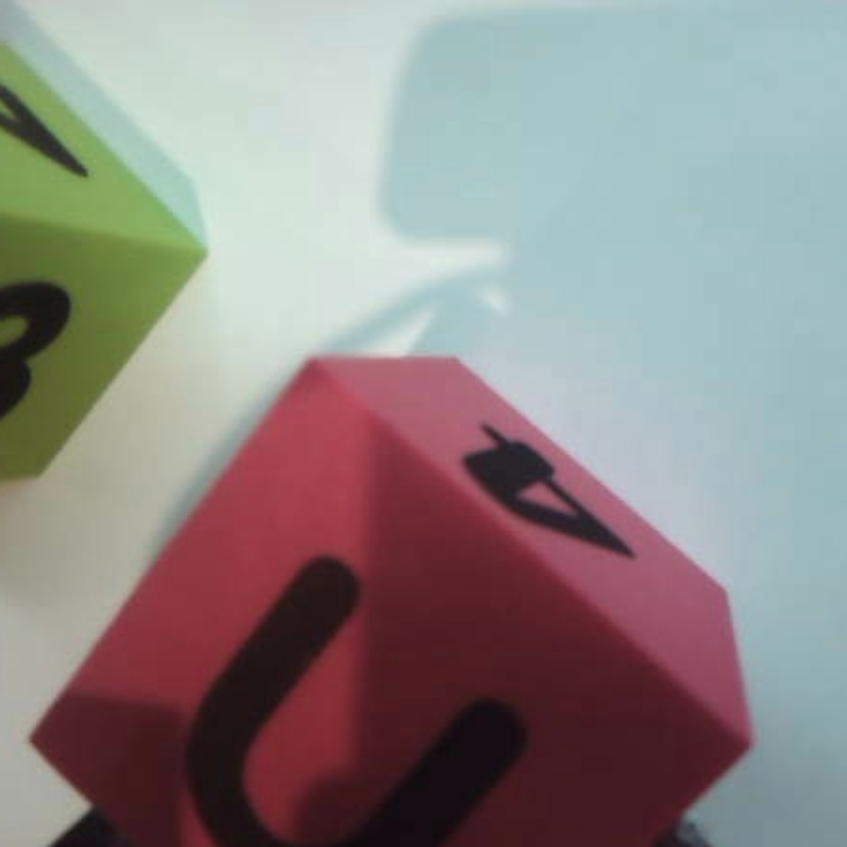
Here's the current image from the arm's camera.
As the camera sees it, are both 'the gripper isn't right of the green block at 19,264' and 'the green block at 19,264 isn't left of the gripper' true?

no

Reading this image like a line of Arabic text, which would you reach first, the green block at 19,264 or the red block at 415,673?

the red block

